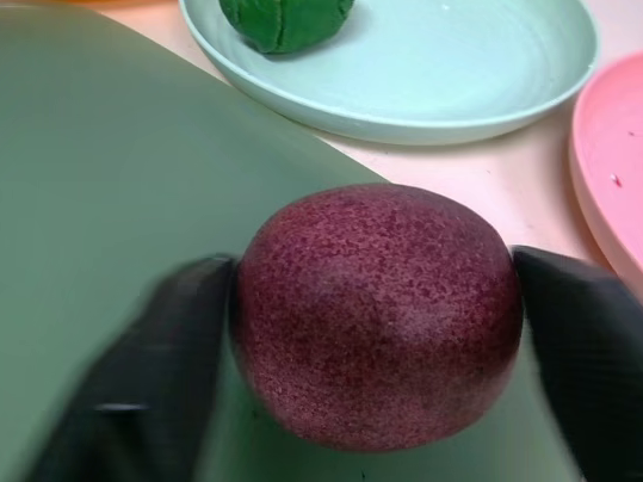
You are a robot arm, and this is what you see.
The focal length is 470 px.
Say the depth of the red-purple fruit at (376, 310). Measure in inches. 3.1 in from the camera.
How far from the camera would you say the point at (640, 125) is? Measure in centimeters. Around 20.9 cm.
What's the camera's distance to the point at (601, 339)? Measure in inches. Its depth is about 2.7 in.
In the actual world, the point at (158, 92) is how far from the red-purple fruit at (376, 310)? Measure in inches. approx 6.5 in
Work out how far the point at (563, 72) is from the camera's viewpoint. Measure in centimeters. The point at (563, 72) sits about 21.2 cm away.
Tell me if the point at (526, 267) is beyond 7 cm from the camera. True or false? true
